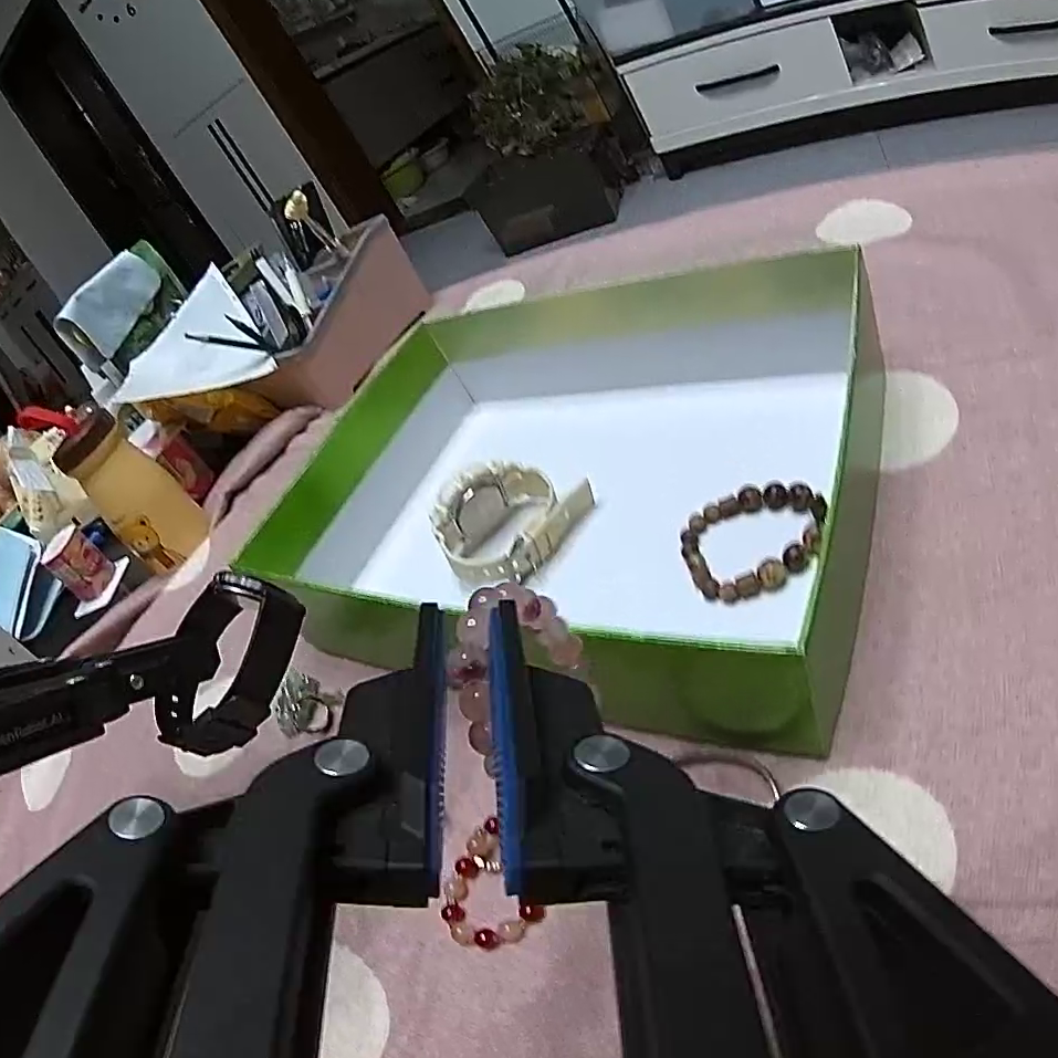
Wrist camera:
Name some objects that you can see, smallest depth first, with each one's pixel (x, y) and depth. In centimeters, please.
- brown bead bracelet: [771, 575]; 24.3 cm
- silver ring: [300, 705]; 32.3 cm
- white wristwatch: [484, 498]; 34.8 cm
- green box: [670, 394]; 37.3 cm
- yellow bottle: [142, 503]; 49.5 cm
- green potted plant: [559, 171]; 173.2 cm

